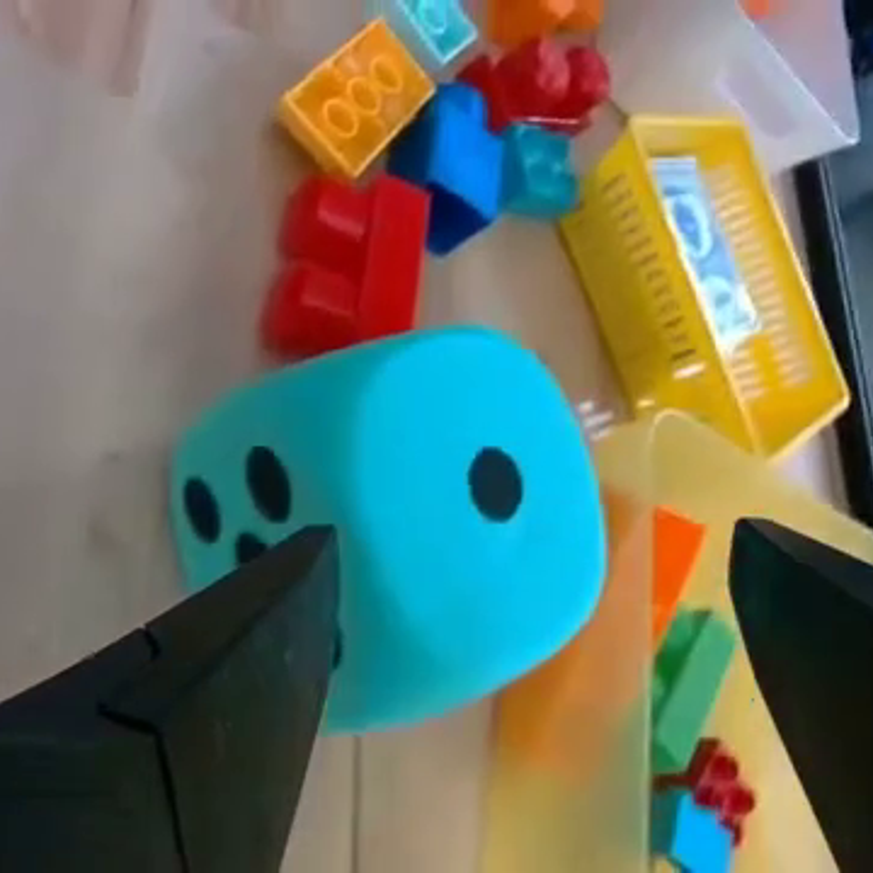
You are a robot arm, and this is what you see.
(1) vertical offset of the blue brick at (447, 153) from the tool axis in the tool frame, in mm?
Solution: 51 mm up.
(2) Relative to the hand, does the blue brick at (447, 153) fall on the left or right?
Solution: Left.
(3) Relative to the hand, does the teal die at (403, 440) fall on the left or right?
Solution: Left.
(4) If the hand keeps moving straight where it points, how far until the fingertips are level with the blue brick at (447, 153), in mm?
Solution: About 192 mm.
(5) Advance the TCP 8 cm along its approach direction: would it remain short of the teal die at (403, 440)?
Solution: No.
